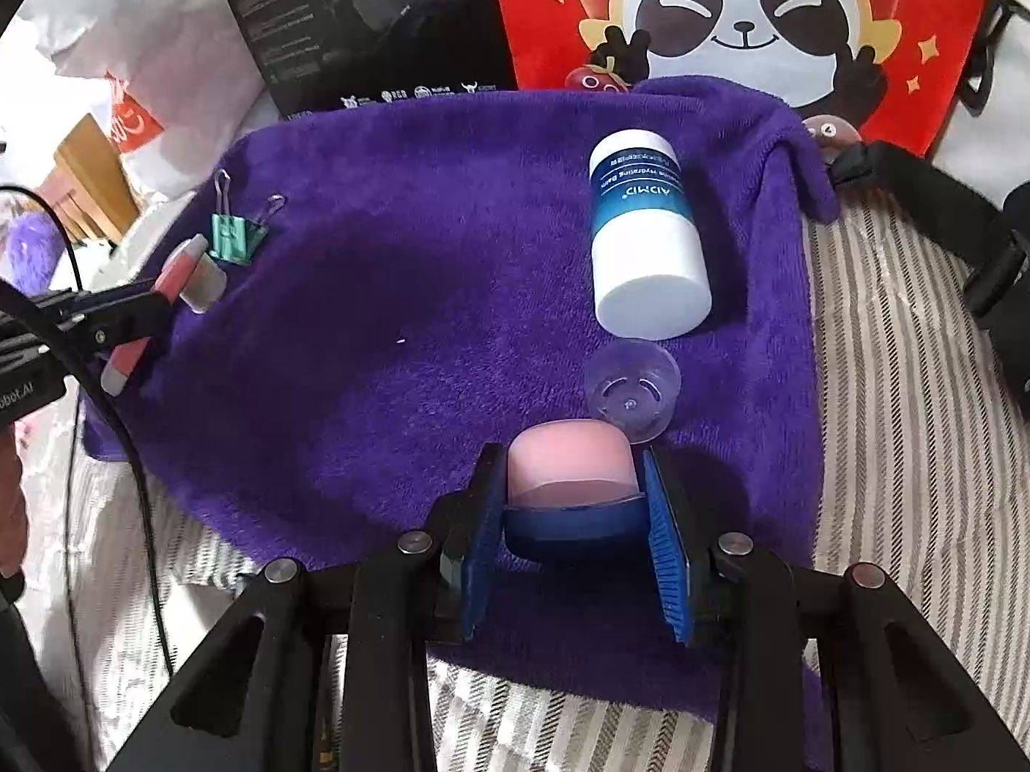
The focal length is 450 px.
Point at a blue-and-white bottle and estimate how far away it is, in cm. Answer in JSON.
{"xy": [644, 234], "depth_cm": 12.9}
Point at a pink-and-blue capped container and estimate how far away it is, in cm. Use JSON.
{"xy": [571, 468], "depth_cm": 10.9}
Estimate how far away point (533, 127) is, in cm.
19.0
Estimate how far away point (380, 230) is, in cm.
19.4
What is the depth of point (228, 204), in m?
0.22
